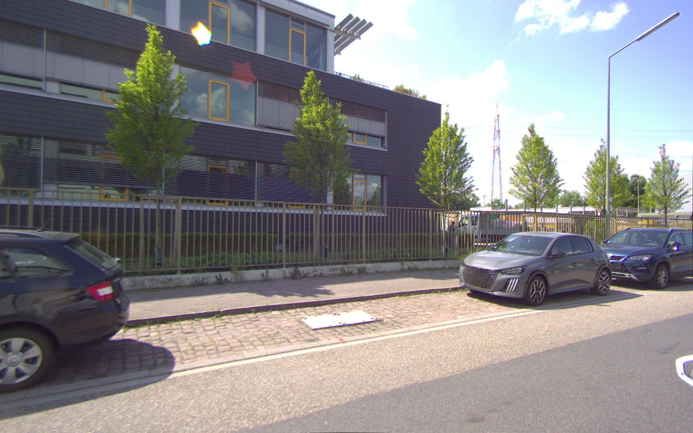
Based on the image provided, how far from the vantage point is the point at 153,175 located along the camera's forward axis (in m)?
8.99

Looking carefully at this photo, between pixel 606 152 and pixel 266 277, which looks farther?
pixel 606 152

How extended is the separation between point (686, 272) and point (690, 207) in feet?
178

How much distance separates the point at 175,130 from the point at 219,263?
3.56 meters

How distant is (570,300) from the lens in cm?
755

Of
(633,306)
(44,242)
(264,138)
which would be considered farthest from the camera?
(264,138)

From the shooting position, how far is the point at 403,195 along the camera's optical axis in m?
22.3

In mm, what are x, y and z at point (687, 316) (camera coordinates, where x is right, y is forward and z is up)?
(5654, 5944, -1570)

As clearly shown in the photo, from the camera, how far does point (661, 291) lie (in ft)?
27.9

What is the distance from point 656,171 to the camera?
66.8 feet

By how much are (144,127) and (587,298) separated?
10686 mm

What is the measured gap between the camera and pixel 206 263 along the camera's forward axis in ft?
27.5

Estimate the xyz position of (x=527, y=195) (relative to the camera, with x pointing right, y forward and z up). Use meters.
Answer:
(7.95, 15.82, 1.00)

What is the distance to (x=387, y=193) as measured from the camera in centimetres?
2178

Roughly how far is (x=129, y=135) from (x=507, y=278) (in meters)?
9.25

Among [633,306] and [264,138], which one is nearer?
[633,306]

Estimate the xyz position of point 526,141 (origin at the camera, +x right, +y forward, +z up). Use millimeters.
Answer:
(7985, 16003, 3348)

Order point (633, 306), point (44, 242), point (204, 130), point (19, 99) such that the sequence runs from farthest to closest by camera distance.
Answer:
1. point (204, 130)
2. point (19, 99)
3. point (633, 306)
4. point (44, 242)

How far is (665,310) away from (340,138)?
8.73 meters

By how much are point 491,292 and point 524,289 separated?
1.08m

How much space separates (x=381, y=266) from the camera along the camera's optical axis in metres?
10.7

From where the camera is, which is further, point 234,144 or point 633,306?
point 234,144

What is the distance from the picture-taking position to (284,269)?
9158 mm
